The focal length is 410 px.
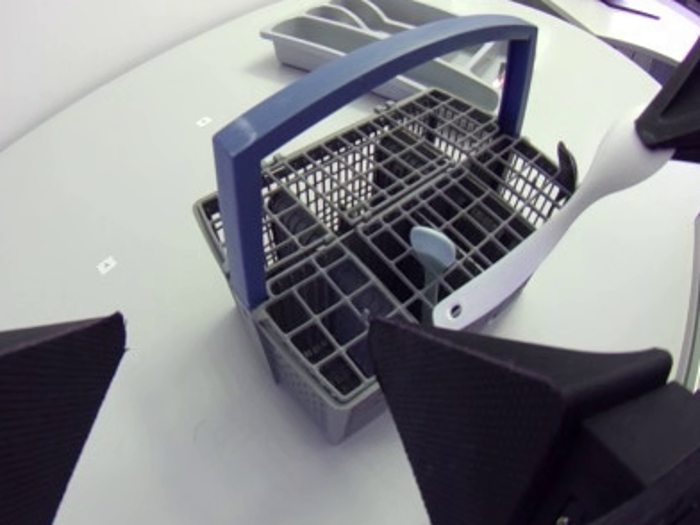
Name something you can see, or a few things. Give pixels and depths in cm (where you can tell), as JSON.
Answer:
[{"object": "white-handled utensil", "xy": [554, 224]}, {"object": "blue handle", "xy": [375, 75], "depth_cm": 13.9}, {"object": "grey drawer organizer", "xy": [366, 18], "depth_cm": 62.0}]

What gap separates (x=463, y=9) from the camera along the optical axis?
731mm

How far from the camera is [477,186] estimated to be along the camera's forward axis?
9.47 inches

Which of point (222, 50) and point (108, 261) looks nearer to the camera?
point (108, 261)

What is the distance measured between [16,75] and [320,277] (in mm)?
602

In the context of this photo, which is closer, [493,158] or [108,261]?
[493,158]

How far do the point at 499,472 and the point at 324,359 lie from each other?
0.121 meters

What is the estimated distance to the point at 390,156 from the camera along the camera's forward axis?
252 mm

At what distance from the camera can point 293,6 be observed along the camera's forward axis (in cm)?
72.5

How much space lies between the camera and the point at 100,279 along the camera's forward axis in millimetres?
327

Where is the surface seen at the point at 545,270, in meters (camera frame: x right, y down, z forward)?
(0.186, 0.011, 0.351)

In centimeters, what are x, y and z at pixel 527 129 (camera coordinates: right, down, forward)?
(24.0, -16.2, 47.5)

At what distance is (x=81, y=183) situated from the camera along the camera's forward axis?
0.401m

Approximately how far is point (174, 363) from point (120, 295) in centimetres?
8.9

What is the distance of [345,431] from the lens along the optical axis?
0.222 m

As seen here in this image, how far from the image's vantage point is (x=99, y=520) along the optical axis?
207mm

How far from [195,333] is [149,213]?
0.154 m

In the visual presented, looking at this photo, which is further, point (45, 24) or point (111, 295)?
point (45, 24)
